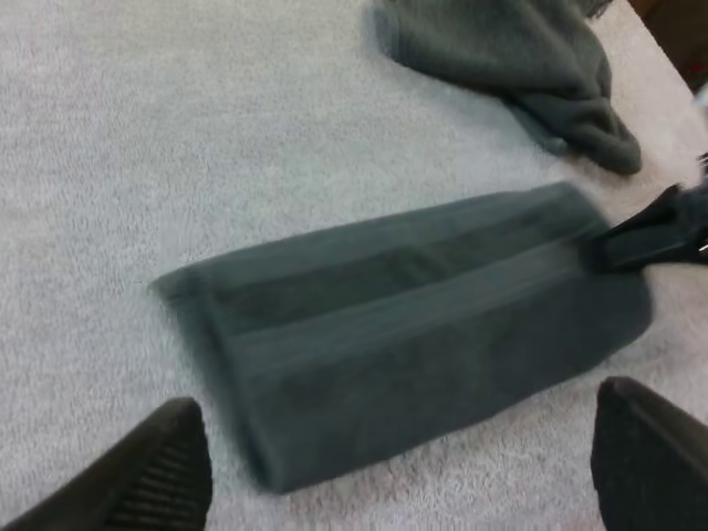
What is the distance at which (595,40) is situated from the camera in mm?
543

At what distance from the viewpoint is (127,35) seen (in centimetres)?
42.1

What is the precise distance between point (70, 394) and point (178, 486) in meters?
0.244

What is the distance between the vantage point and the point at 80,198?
0.354 m

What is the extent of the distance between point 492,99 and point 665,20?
1230 millimetres

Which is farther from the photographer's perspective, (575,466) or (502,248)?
(502,248)

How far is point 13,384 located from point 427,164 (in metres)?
0.291

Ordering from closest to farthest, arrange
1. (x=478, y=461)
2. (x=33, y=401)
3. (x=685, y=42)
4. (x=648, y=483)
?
1. (x=648, y=483)
2. (x=33, y=401)
3. (x=478, y=461)
4. (x=685, y=42)

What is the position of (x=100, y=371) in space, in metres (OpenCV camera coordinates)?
(-0.124, 0.044, 0.315)

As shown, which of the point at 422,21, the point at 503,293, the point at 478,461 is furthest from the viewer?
the point at 422,21

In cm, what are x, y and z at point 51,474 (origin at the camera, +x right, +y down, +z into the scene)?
(-13.3, 8.3, 28.6)

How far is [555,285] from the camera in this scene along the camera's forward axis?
0.458m

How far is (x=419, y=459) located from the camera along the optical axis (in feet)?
1.166

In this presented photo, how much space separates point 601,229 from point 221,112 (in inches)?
11.20

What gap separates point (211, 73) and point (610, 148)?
31.2cm

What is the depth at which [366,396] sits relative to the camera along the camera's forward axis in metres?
0.361

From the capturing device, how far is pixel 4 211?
0.335 metres

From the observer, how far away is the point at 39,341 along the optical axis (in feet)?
1.019

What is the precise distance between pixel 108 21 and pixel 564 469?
385 mm

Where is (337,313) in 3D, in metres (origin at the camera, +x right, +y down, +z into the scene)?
(-0.017, 0.021, 0.380)

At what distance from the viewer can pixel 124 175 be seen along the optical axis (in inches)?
14.61

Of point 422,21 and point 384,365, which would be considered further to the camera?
point 422,21
